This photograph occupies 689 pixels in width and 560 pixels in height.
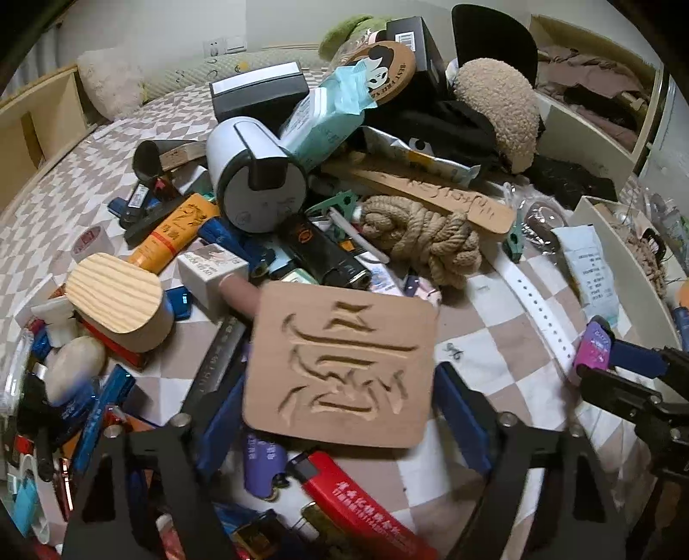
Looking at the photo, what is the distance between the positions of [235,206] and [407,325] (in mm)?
124

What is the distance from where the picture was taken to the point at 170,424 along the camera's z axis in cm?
6.5

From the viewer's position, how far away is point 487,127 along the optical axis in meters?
0.199

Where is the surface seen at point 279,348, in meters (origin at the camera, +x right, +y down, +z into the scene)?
(-0.024, 0.020, 0.100)

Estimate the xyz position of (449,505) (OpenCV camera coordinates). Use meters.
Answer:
(0.049, 0.095, 0.084)

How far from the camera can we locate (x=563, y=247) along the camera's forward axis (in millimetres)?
161

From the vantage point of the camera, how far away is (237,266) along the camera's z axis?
144 mm

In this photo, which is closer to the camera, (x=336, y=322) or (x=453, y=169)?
(x=336, y=322)

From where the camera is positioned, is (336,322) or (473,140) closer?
(336,322)

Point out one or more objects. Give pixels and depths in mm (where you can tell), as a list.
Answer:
- square carved wooden block (342,362): 100 mm
- rope knot (426,237)

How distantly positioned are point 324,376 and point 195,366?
0.082 m

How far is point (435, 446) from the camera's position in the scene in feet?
0.340

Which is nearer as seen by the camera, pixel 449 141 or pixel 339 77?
pixel 339 77

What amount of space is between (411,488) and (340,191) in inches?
7.95

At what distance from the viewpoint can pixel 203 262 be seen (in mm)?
140

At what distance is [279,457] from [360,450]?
0.118 ft

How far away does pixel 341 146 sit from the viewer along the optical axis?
20.8 centimetres

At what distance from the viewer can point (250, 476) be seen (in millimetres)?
91
